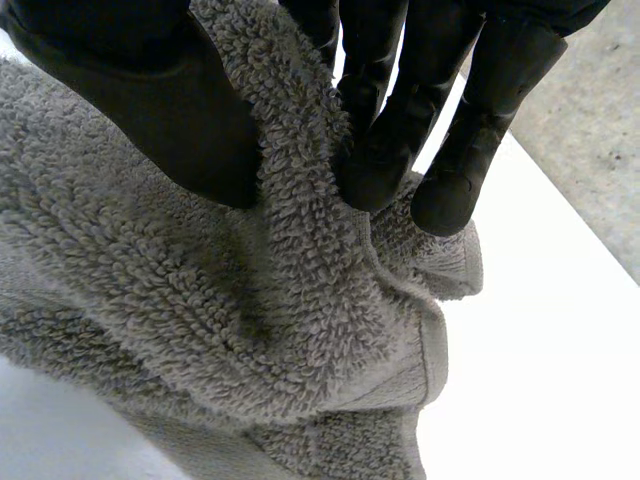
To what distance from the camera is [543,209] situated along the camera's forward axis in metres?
0.493

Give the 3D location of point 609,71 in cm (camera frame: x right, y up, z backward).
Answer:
(37.1, 20.9, -49.4)

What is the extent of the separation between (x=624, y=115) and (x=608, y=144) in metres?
0.037

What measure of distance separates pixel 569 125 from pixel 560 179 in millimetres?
74

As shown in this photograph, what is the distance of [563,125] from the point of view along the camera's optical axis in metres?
0.539

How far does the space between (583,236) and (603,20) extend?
0.271m

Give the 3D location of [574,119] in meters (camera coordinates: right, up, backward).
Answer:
(0.349, 0.159, -0.528)

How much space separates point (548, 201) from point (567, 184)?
2.62 inches

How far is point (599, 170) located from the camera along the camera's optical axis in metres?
0.519

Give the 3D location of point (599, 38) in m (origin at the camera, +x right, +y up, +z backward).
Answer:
(0.359, 0.251, -0.495)

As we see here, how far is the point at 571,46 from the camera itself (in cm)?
51.6

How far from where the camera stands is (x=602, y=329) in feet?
1.344

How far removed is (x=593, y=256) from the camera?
1.600 feet

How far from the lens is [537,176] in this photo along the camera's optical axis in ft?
1.751

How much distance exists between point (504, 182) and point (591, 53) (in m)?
0.213

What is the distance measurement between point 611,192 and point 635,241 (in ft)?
0.229

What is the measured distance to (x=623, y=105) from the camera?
1.607 feet

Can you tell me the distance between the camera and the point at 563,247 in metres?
0.463
